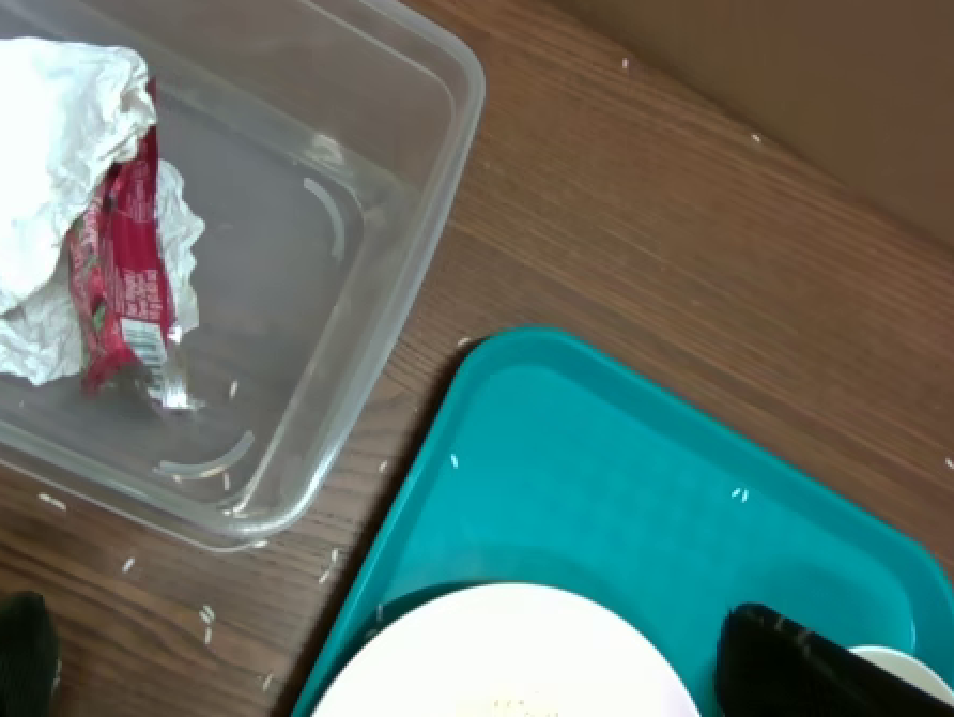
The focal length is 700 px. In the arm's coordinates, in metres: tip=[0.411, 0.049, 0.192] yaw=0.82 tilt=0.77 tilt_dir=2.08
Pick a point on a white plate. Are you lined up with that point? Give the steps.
White plate: at (518, 643)
Going straight down, the gripper lands at: (242, 594)
Error right in the image ≈ 0.113 m
Error up in the image ≈ -0.018 m
Image right, in the arm's axes = (cos(yaw), sin(yaw)) = (cos(0.82), sin(0.82)) = (0.682, 0.731)
Image up, in the arm's axes = (-sin(yaw), cos(yaw)) = (-0.731, 0.682)
Move = error right * image right + error up * image up = 0.113 * (0.682, 0.731) + (-0.018) * (-0.731, 0.682) = (0.090, 0.070) m
Goal = tip + move = (0.411, 0.049) + (0.090, 0.070) = (0.501, 0.119) m
Distance to move = sqrt(0.090^2 + 0.070^2) = 0.114 m
Lined up (within 0.02 m)? 0.114 >= 0.02, so no
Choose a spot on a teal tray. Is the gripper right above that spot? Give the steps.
Teal tray: at (589, 504)
Going straight down, the gripper lands at: (242, 594)
Error right in the image ≈ 0.158 m
Error up in the image ≈ 0.042 m
Image right, in the arm's axes = (cos(yaw), sin(yaw)) = (cos(0.82), sin(0.82)) = (0.682, 0.731)
Image up, in the arm's axes = (-sin(yaw), cos(yaw)) = (-0.731, 0.682)
Move = error right * image right + error up * image up = 0.158 * (0.682, 0.731) + 0.042 * (-0.731, 0.682) = (0.077, 0.144) m
Goal = tip + move = (0.411, 0.049) + (0.077, 0.144) = (0.488, 0.193) m
Distance to move = sqrt(0.077^2 + 0.144^2) = 0.163 m
Lined up (within 0.02 m)? 0.163 >= 0.02, so no
